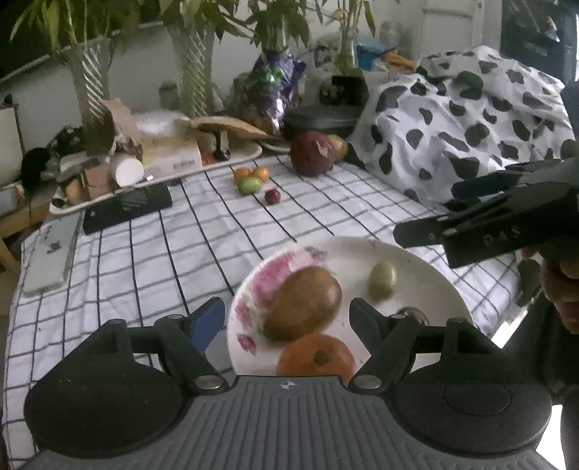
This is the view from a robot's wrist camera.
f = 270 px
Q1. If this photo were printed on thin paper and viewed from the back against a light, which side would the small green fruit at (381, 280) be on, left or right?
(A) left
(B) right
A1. (A) left

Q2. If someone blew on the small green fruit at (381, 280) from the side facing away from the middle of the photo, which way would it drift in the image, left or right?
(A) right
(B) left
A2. (B) left

